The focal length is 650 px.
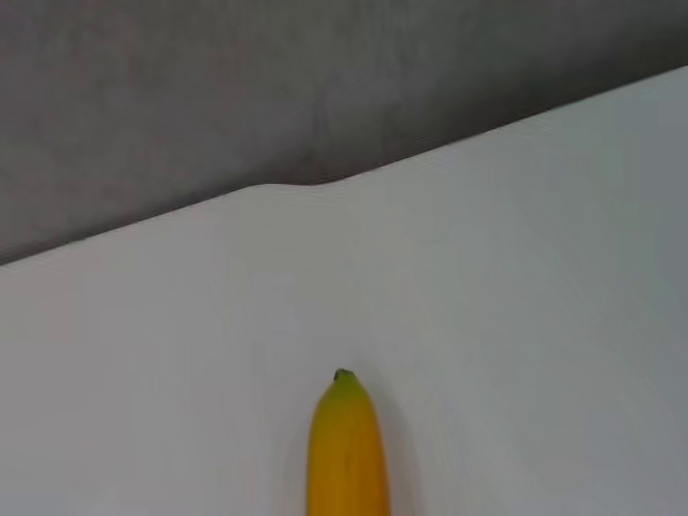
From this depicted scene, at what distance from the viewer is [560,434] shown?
11.85 inches

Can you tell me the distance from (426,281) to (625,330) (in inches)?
4.13

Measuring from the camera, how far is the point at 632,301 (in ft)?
1.131

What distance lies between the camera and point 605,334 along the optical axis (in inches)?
13.11

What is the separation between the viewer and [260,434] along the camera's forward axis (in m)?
0.322

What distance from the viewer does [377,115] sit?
1.418 ft

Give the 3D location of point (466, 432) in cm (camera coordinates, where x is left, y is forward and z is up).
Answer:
(-6.0, 30.8, -8.1)

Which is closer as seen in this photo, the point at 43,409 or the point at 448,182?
the point at 43,409

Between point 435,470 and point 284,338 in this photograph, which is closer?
point 435,470

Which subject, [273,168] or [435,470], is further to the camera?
[273,168]

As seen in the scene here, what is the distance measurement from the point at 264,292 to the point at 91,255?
121 mm

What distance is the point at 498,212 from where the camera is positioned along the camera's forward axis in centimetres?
40.1

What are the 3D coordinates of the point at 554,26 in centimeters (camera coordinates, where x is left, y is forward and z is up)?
(-13.5, 41.1, 14.6)

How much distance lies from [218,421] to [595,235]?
233mm

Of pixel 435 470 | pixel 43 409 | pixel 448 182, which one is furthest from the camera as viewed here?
pixel 448 182

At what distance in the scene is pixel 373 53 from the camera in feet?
1.312

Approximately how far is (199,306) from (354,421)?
0.451 ft

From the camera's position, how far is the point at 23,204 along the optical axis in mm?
411

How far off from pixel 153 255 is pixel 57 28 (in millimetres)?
139

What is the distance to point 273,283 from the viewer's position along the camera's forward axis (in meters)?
0.386

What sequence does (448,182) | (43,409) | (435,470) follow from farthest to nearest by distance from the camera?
(448,182), (43,409), (435,470)

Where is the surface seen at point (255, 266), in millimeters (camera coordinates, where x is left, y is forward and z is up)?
(49, 397, -3)

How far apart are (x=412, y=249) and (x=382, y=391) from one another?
0.097 meters
